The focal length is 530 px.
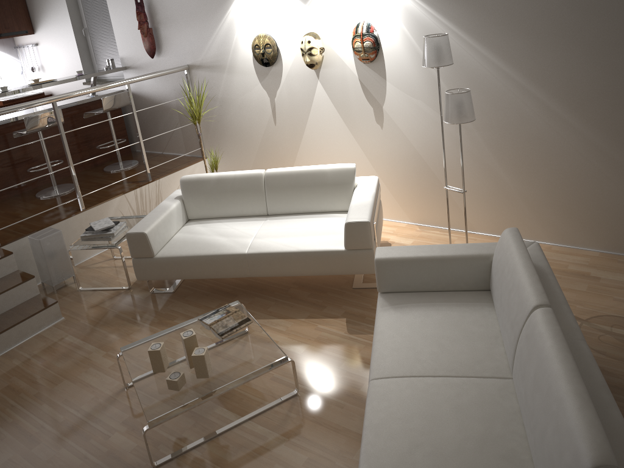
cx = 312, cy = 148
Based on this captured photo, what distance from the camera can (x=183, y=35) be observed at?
18.5 ft

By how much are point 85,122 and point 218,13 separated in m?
2.19

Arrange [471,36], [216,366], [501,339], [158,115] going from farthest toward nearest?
[158,115] → [471,36] → [216,366] → [501,339]

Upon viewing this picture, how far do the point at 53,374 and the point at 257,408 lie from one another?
1.41 m

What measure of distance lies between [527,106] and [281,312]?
2251 millimetres

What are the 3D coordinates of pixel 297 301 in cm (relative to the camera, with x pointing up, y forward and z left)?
(-107, 372, 10)

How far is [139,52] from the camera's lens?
6.13m

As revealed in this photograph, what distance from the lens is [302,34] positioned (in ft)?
15.6

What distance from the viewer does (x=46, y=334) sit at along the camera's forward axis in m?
3.75

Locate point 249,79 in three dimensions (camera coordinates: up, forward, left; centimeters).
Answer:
(68, 527, 62)

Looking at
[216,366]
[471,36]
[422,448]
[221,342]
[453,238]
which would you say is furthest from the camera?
[453,238]

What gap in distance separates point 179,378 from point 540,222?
9.16 ft

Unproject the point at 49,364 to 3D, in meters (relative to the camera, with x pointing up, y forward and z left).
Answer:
(-1.38, 3.41, 1.68)

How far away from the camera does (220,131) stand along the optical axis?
574 centimetres

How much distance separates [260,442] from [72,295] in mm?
2387

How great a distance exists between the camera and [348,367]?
2993 millimetres

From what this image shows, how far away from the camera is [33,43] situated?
741 cm

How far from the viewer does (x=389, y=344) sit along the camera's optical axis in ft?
8.29

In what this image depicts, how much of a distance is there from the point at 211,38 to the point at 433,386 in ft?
13.5

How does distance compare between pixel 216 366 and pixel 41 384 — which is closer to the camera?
pixel 216 366

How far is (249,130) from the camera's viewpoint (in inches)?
216

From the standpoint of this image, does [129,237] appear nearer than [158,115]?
Yes

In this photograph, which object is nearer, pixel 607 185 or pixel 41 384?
pixel 41 384
